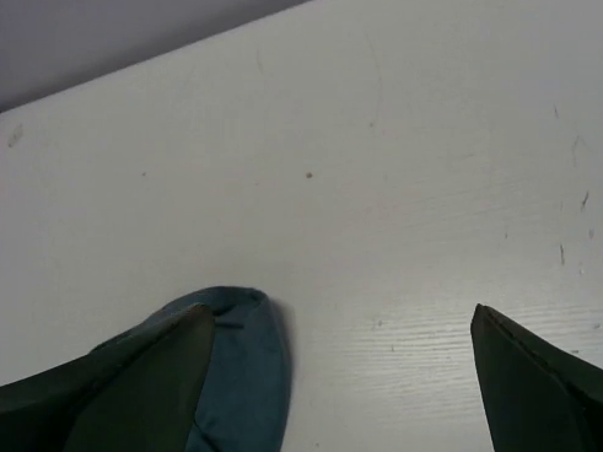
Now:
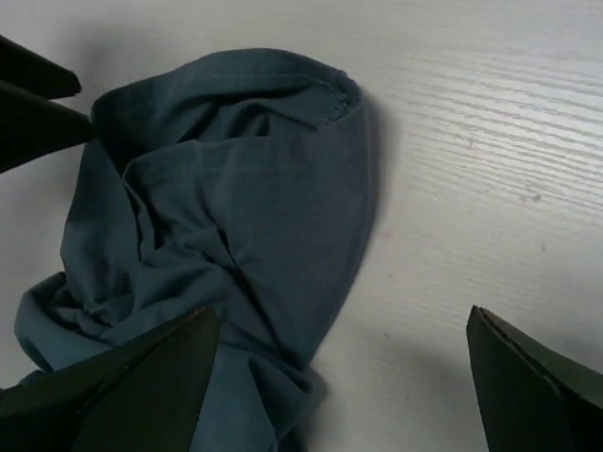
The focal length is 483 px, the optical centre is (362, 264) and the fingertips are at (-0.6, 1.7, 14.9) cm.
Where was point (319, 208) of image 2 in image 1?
[254, 372]
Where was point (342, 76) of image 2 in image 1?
[253, 291]
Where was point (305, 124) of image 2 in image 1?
[236, 326]
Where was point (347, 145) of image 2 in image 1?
[263, 324]
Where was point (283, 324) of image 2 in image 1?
out of view
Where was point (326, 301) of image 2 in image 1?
[270, 437]
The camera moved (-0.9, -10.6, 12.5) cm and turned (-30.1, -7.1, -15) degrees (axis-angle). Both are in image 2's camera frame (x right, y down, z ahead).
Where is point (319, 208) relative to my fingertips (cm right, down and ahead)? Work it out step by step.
Same point in image 1: (254, 372)
Lens distortion: small
With the camera's turn undone = (254, 372) rotated by (30.1, 7.1, 15) degrees = (323, 90)
Shift in y = 90 - 208 = -118 px
Pixels from centre = 90 - 264 = -174 px
Depth = (focal length * move down - pixels from centre * move ahead) / shift = (483 * (-10.6) - (-174) * 12.5) / (-118) = (-5119.8 - (-2175)) / (-118) = -2944.8 / (-118) = 25.0 cm
Right of the camera = (x - centre x) * depth / focal length = (319 - 362) * 25.0 / 483 = -2.2 cm
Down from the camera = (y - centre y) * depth / focal length = (208 - 264) * 25.0 / 483 = -2.9 cm
From the fingertips = (right, down, depth) - fingertips = (-2.2, -2.9, 25.0) - (-0.6, 1.7, 14.9) = (-1.6, -4.6, 10.1) cm
Between the fingers? no
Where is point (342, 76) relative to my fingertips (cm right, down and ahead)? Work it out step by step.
Same point in image 1: (253, 291)
Lens distortion: small
With the camera's turn undone = (253, 291) rotated by (30.1, 7.1, 15) degrees = (338, -2)
Shift in y = -2 - 76 = -78 px
Pixels from centre = -2 - 264 = -266 px
Depth = (focal length * move down - pixels from centre * move ahead) / shift = (483 * (-10.6) - (-266) * 12.5) / (-78) = (-5119.8 - (-3325)) / (-78) = -1794.8 / (-78) = 23.0 cm
Right of the camera = (x - centre x) * depth / focal length = (342 - 362) * 23.0 / 483 = -1.0 cm
Down from the camera = (y - centre y) * depth / focal length = (76 - 264) * 23.0 / 483 = -9.0 cm
From the fingertips = (right, down, depth) - fingertips = (-1.0, -9.0, 23.0) - (-0.6, 1.7, 14.9) = (-0.4, -10.7, 8.1) cm
Between the fingers? no
